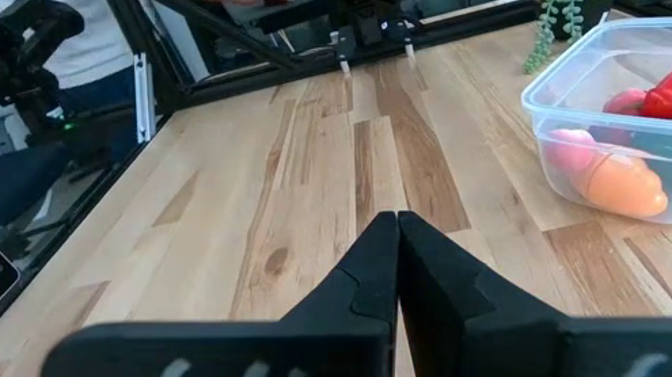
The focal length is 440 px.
**Question:** If the tupperware had to be moved to sit on the centre marker, should it go left or right?
**Answer:** left

**Question:** Rotate the picture 90 degrees clockwise: which edge, bottom or top, is the tupperware now closer to?
**Answer:** bottom

**Question:** If you stood in front of the camera looking at it, would the pink fruit at (569, 153) be on your left?
**Answer:** yes

